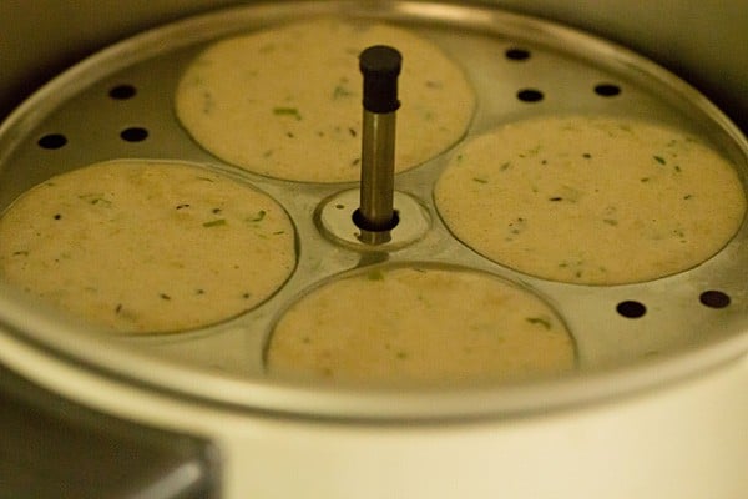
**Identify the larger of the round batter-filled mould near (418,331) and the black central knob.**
round batter-filled mould

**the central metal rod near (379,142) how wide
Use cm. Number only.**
0.9

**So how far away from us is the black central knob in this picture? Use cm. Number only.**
47.5

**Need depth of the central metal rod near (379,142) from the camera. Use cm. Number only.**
49.1

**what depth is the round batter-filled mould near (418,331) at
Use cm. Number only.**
46.9

